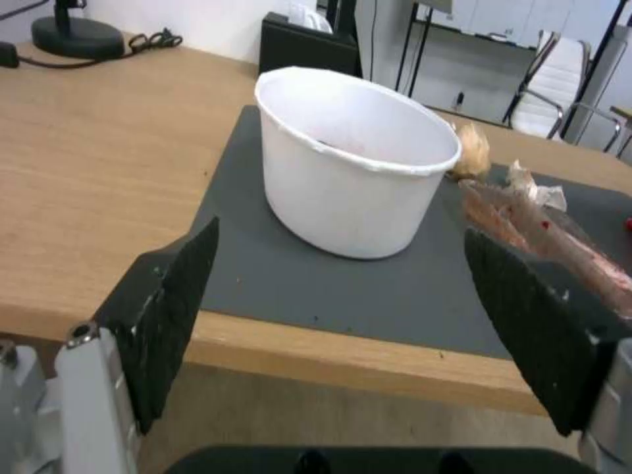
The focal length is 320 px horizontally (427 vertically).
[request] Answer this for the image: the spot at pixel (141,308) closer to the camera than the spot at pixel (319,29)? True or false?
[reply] true
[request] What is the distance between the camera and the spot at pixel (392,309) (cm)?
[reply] ~30 cm
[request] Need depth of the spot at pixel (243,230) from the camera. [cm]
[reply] ~33 cm
